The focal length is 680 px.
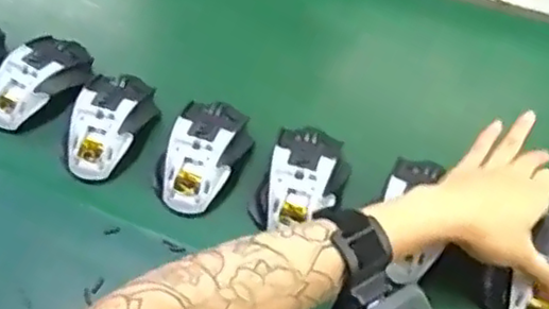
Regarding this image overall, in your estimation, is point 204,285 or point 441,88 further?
point 441,88

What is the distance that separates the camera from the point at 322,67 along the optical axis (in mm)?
925

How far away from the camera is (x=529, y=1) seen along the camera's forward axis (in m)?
0.762

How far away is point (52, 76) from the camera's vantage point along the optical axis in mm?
631

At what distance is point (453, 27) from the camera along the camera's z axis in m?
0.911

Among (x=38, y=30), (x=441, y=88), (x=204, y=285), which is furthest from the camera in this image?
(x=441, y=88)

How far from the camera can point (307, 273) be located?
421 mm

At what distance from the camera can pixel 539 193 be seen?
0.532 meters

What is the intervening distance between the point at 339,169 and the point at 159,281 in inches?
9.46

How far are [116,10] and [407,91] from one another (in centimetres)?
40.1

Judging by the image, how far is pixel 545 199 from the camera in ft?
1.737

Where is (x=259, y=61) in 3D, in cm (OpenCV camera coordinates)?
(-2.1, -12.4, 91.2)

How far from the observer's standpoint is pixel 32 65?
63.7cm

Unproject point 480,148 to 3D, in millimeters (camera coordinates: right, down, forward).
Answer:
(164, -5, 573)

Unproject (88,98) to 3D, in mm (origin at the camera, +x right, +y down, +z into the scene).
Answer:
(-170, -52, 612)

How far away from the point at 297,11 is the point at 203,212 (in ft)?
1.317

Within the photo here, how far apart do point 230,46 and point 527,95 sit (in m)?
0.383

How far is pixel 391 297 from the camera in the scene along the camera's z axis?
45.1 cm

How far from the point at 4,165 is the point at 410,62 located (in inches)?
21.55

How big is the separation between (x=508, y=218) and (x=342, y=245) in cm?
13.1

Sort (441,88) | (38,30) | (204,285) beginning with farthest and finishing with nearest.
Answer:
(441,88)
(38,30)
(204,285)
